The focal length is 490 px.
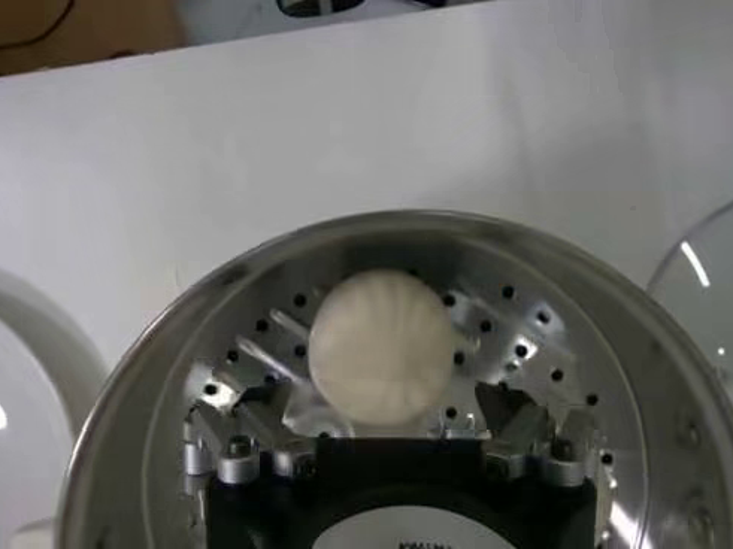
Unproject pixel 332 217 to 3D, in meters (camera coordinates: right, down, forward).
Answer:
(-0.029, -0.048, 0.410)

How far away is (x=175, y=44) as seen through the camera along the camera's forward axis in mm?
952

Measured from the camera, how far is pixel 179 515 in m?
0.272

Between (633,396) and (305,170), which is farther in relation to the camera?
(305,170)

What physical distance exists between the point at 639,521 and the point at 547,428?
0.160 metres

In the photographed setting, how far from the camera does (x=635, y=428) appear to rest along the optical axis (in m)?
0.271

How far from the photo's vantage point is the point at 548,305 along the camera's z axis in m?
0.268

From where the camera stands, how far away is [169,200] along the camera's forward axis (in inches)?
15.88

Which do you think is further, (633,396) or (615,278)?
(633,396)

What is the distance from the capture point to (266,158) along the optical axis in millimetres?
406

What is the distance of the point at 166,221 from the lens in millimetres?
404

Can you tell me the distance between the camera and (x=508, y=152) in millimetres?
414

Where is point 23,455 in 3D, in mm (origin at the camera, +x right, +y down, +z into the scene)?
(-284, 150, 397)

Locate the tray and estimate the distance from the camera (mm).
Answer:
(535, 351), 270 mm

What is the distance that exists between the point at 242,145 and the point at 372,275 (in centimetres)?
21.9

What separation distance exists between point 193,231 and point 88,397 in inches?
6.50

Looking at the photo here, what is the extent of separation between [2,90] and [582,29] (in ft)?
1.592

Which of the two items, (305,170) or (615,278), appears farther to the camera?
(305,170)
